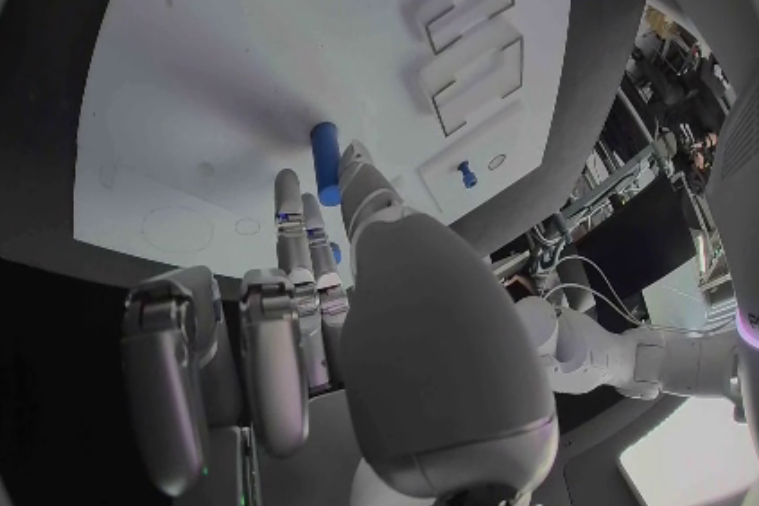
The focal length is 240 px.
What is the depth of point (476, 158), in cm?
22.8
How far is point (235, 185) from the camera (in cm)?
15.6
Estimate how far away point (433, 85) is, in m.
0.13
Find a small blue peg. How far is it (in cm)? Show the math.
Location: (325, 157)
Edges: (321, 122), (333, 204)
Size in pixels = sqrt((333 - 321)**2 + (204 - 122)**2) = 83 px
Physical size ~ 4.4 cm
Depth = focal length * physical size / size in pixels = 240 * 4.4 / 83 = 12.7 cm
